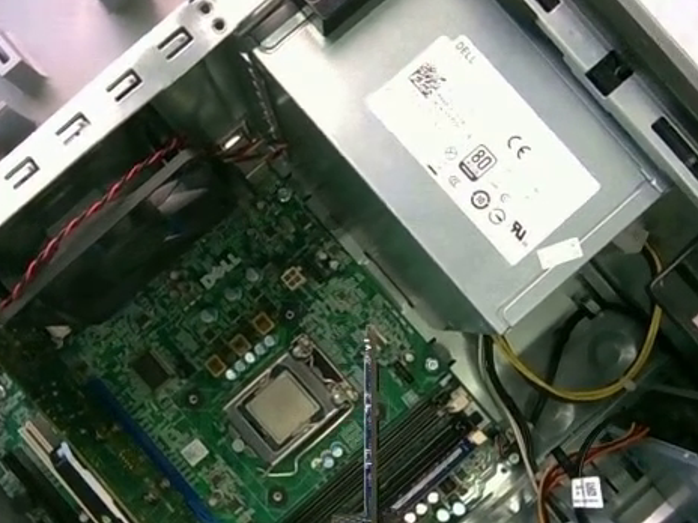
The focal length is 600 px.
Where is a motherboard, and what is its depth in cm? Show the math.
Position in the image: (176, 439)
Edges: (29, 513), (395, 306)
Apparent size = sqrt((395 - 29)^2 + (513 - 306)^2) = 420 px
Real size ≈ 24.6 cm
Depth = focal length * real size / apparent size = 600 * 24.6 / 420 = 35.1 cm
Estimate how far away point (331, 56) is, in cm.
21.1
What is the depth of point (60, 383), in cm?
31.1
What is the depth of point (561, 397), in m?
0.32
